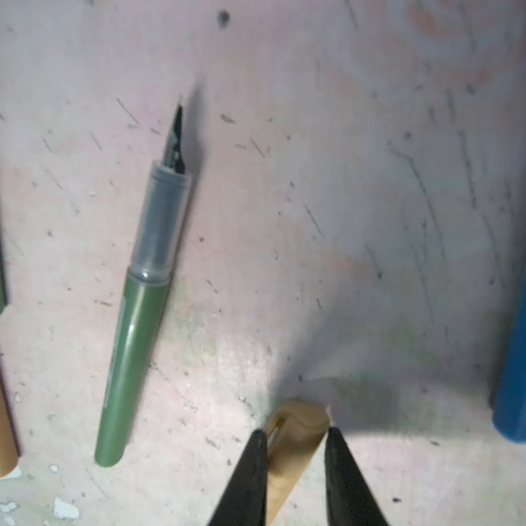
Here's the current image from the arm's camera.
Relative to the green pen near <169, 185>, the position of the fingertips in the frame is lower.
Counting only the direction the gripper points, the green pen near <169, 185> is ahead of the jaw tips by 1.5 centimeters.
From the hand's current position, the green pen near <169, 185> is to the left.
